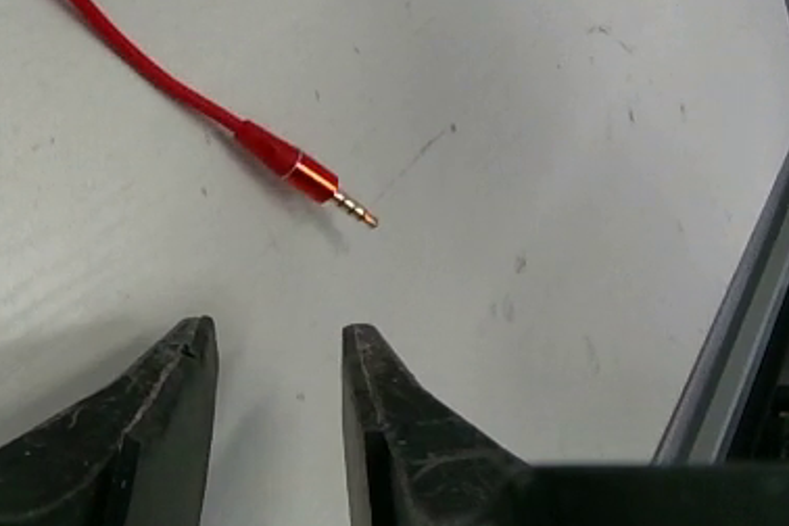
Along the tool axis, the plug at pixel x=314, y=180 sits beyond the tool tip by 0.040 m.
